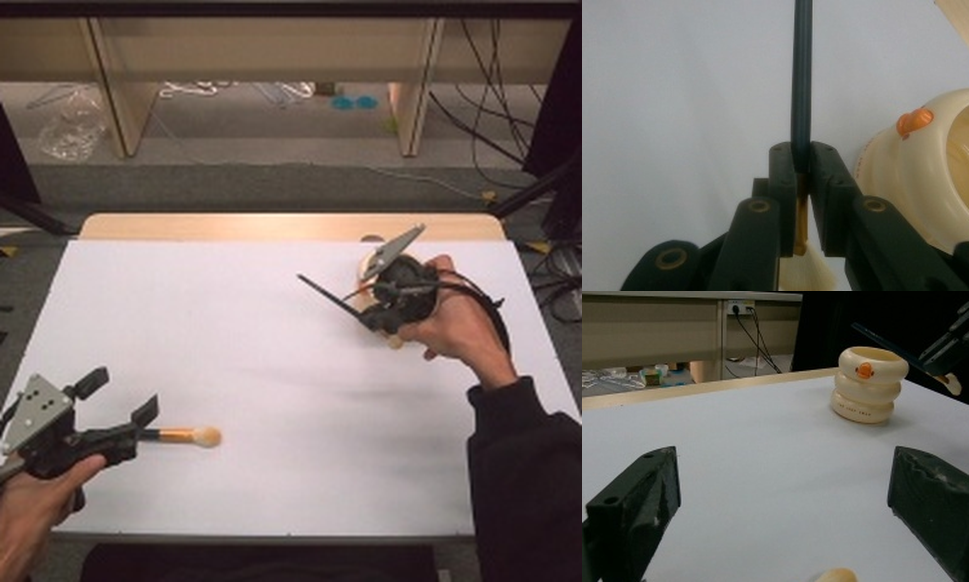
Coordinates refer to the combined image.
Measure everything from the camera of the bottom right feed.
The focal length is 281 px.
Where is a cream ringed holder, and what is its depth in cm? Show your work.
Position in the image: (869, 384)
Endpoints: (834, 378), (900, 392)
Size in the image = sqrt((900 - 834)^2 + (392 - 378)^2) = 67 px
Actual size: about 10.1 cm
Depth = focal length * actual size / size in the image = 281 * 10.1 / 67 = 42.4 cm
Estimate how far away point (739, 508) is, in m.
0.274
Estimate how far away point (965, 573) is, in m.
0.069
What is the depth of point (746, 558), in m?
0.229
